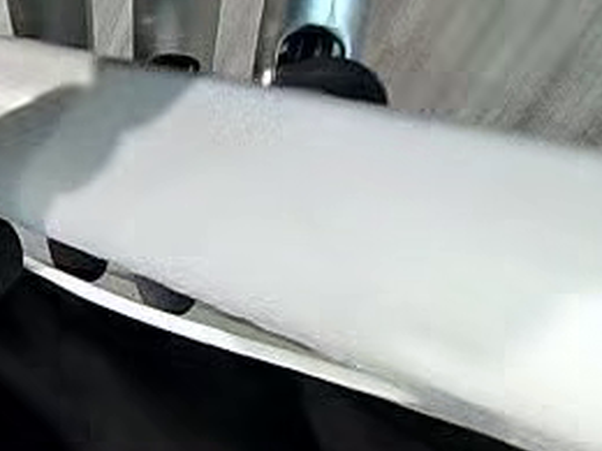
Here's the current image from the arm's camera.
In this photo, does the point at (188, 225) lie less than 2.1 inches from the point the shot was taken from? Yes or no?
Answer:
no
What's the camera's distance to the point at (522, 357)? A rough figure will do. Don't use digits.
Answer:
three inches
Report the point-to-point distance between the point at (369, 283) and the point at (188, 225). A rough figure will do. Don't use digits.
Answer:
one inch
How far is the point at (570, 417) from where the picture was taken? A rough figure will do. Don't use digits.
Answer:
three inches
At what distance from the camera does the point at (251, 223) appear? A rough figure will do. Don't use digits.
Answer:
four inches
camera to the point at (320, 176) distance pls
A rough figure will do. Don't use digits.
Answer:
three inches
Is the point at (362, 195) more distant from the camera than 7 inches? Yes or no?
Answer:
no
